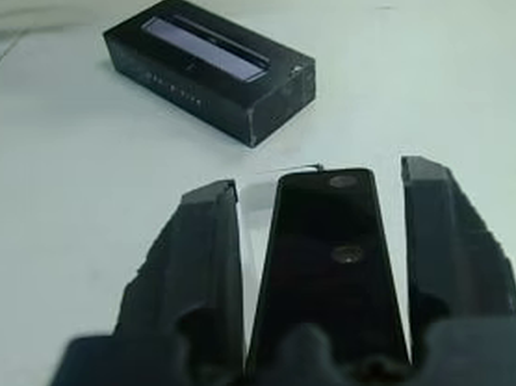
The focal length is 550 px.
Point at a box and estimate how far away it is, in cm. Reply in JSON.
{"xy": [245, 82], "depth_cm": 28.0}
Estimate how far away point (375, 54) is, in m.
0.340
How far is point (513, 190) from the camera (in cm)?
26.6
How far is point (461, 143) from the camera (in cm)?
28.7
